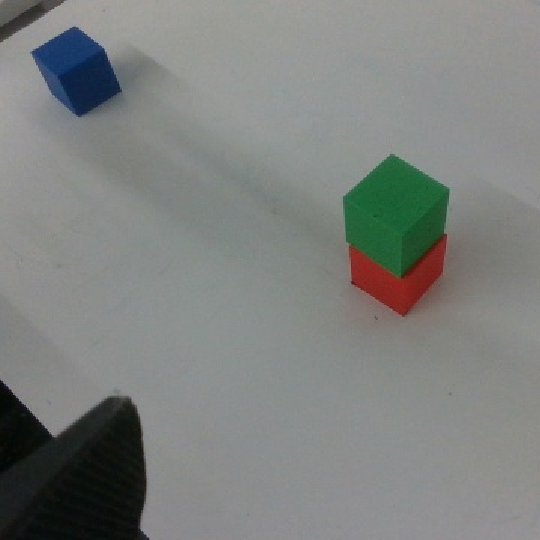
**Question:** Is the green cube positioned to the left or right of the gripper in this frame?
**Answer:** right

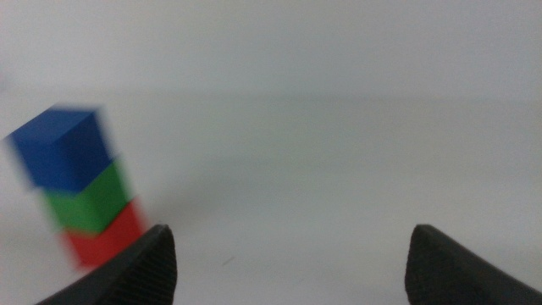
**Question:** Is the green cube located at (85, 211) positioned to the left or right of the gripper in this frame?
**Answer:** left

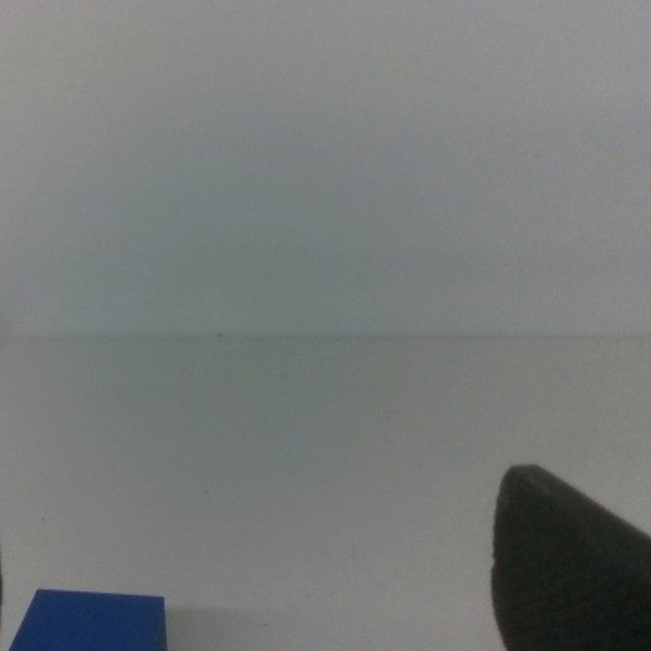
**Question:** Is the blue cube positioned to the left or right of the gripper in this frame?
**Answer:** left

